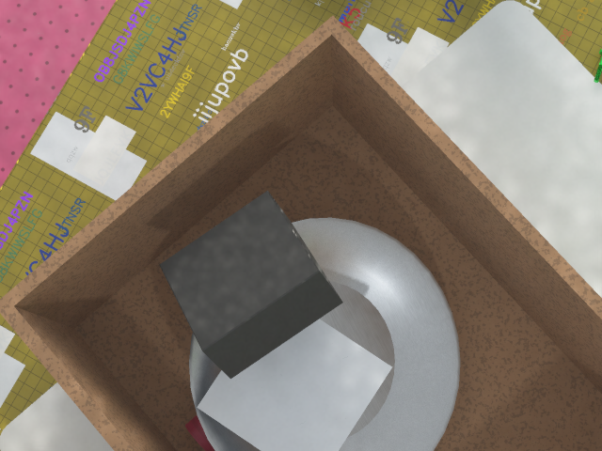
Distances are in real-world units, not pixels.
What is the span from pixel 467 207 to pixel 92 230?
264mm

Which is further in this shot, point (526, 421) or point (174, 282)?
point (526, 421)

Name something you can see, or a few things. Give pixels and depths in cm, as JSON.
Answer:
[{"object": "tile", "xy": [299, 393], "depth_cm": 75.8}]

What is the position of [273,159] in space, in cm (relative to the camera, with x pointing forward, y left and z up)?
(89.6, 2.3, 5.5)

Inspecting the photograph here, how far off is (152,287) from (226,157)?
0.483ft

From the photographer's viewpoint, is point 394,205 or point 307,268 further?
point 394,205

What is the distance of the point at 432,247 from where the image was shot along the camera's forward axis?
2.880ft

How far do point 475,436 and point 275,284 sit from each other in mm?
252

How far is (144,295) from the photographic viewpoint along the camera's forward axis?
0.878 m

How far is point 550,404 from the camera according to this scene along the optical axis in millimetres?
852

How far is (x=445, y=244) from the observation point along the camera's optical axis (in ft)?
2.881

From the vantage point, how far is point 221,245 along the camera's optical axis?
28.86 inches

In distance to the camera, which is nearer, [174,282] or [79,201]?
[174,282]

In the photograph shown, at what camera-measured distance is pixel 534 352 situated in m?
0.860

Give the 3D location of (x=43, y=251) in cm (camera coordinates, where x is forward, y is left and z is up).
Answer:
(89.1, 21.2, -2.1)

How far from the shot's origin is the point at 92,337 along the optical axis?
874 millimetres

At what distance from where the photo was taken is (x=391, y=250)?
2.722 feet

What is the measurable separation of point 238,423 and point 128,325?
162 millimetres
